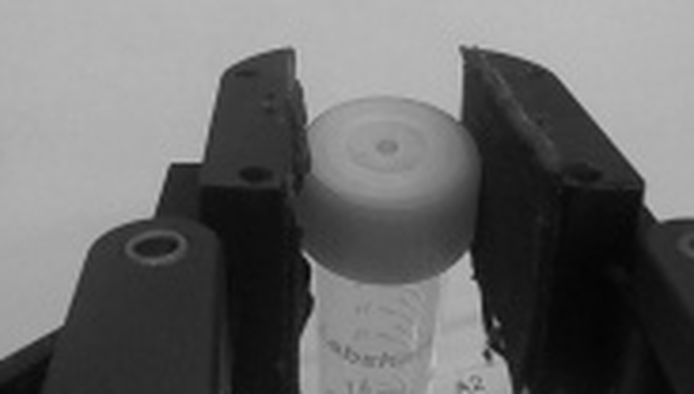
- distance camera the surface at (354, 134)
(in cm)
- 10cm
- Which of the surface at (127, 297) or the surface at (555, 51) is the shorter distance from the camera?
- the surface at (127, 297)
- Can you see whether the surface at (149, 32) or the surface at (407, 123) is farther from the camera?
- the surface at (149, 32)
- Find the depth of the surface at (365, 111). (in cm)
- 11cm
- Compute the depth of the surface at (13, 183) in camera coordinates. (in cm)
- 26cm
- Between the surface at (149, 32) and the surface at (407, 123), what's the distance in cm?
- 24cm
